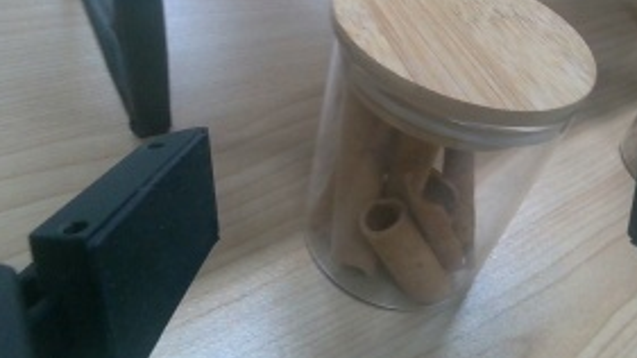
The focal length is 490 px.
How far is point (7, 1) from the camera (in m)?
0.229
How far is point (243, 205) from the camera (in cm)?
17.1
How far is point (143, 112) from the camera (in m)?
0.174
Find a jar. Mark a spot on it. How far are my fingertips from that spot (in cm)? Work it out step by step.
Where the fingertips would meet: pixel (425, 148), depth ~ 11.2 cm
Jar: pixel (463, 71), depth ~ 10.6 cm
Ahead = object depth - fingertip depth = 10.6 - 11.2 = -0.6 cm
Right of the fingertips ~ 0.8 cm
Down from the fingertips ~ -1.7 cm
Total distance = sqrt(ahead**2 + right**2 + down**2) = sqrt((-0.6)**2 + 0.8**2 + (-1.7)**2) = 2.0 cm
